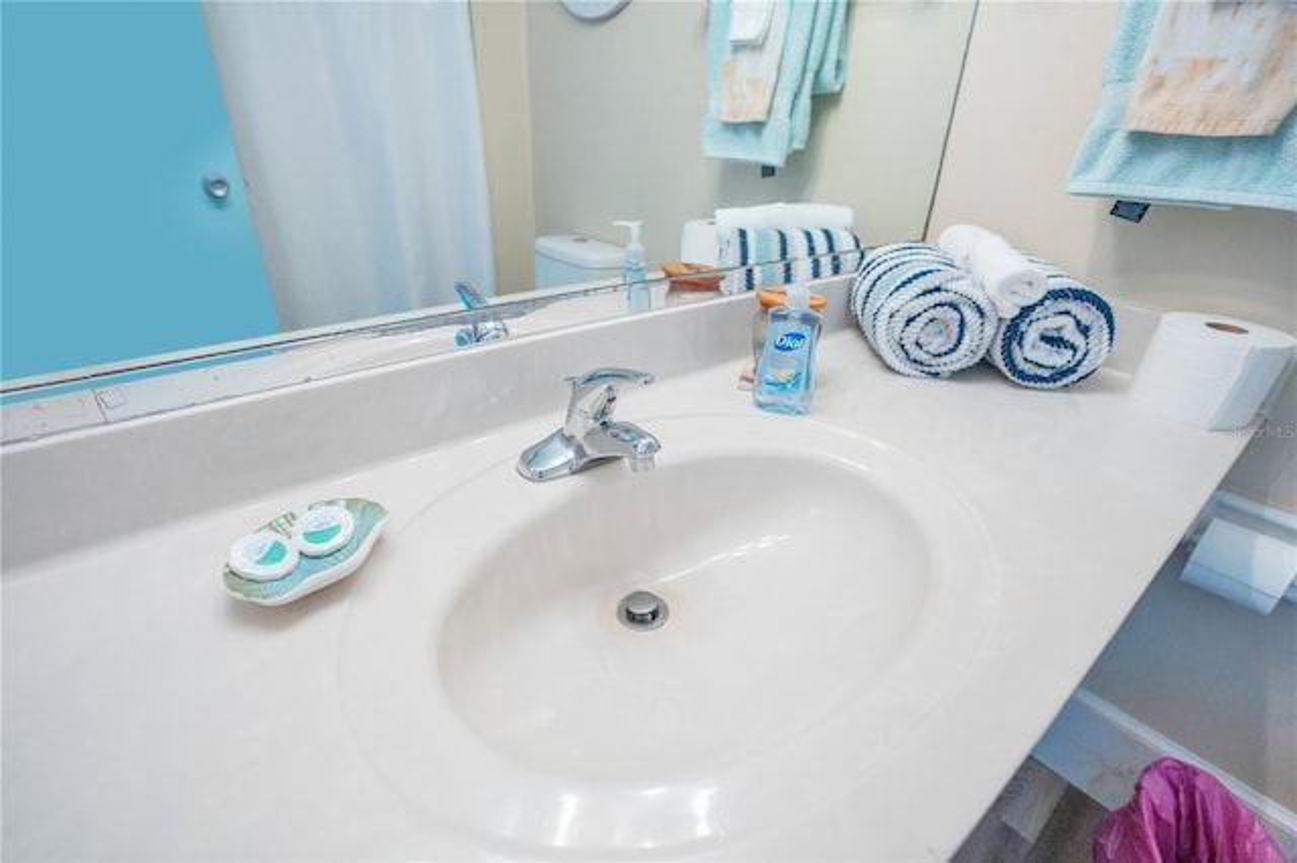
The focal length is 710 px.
<question>Quick check: width of the rolled striped towel at [923, 310], in m? Digits only.</question>
<answer>0.142</answer>
<question>How long is the toilet paper roll at [1243, 566] in actual size, in m? Digits only.</question>
<answer>0.124</answer>
<question>Any idea how wide the white rolled towel at [996, 268] is, in m? Digits only.</question>
<answer>0.057</answer>
<question>Give the true size of the soap dispenser bottle at [789, 355] along its longest axis. I need it in m. Digits only.</question>
<answer>0.137</answer>
<question>Looking at the toilet paper roll at [1243, 566], how wide is it, in m? Digits only.</question>
<answer>0.085</answer>
